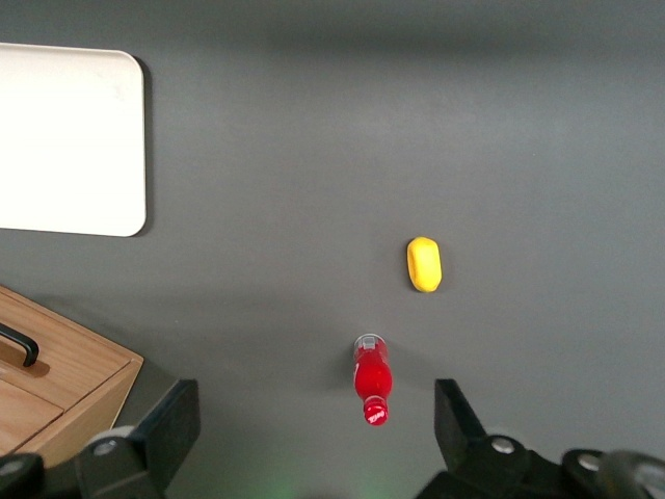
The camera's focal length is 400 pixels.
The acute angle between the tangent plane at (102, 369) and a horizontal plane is 89°.
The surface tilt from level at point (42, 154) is 0°.
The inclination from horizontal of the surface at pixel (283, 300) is 0°.
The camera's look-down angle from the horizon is 79°.
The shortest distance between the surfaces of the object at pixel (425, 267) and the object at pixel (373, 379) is 9.6 centimeters.
